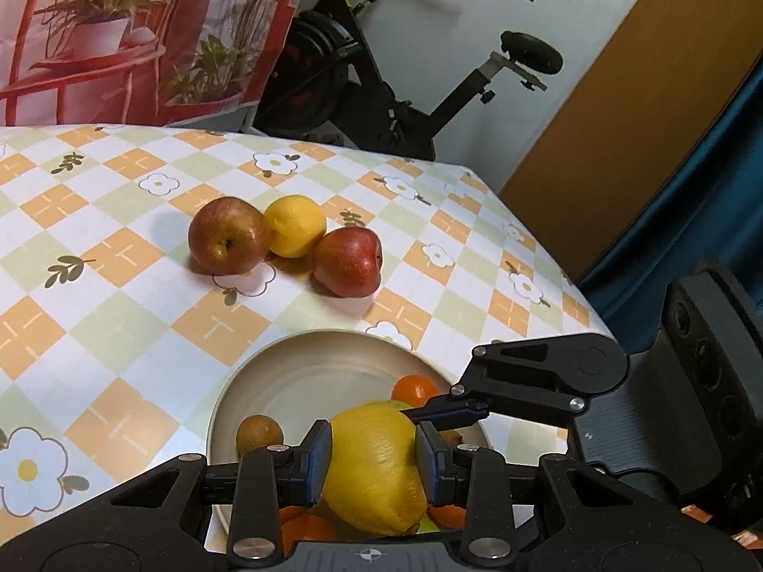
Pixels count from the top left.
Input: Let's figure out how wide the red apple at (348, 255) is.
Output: 56 millimetres
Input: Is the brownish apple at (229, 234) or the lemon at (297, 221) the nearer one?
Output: The brownish apple
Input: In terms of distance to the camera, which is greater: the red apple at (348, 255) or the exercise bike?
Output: The exercise bike
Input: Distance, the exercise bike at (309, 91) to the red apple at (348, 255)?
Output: 1233 millimetres
